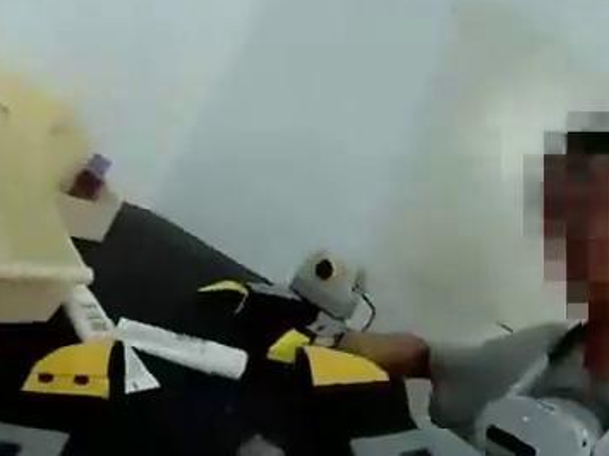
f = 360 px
Operator: The point at (11, 43) and the point at (52, 83): which is further from the camera?
Robot: The point at (52, 83).
Operator: At what distance from the camera does the point at (496, 179) appear?
Robot: Approximately 712 millimetres.
Operator: How far does the camera sit from the point at (246, 105)?
Robot: Approximately 816 millimetres.
